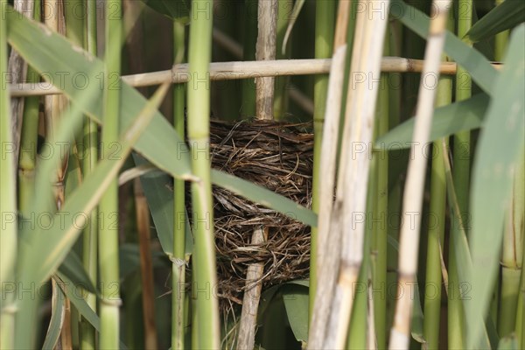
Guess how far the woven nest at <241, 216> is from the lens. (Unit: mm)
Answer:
Looks like 735 millimeters.
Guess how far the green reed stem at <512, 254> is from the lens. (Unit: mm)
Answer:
Looks like 676 millimeters.
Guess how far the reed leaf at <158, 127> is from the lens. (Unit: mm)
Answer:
Looks like 539 millimeters.
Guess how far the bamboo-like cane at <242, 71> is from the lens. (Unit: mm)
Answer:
Looks like 663 millimeters.
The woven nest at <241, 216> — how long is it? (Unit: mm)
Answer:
It measures roughly 126 millimeters.
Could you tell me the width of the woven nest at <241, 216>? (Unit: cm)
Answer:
6.7 centimeters wide.
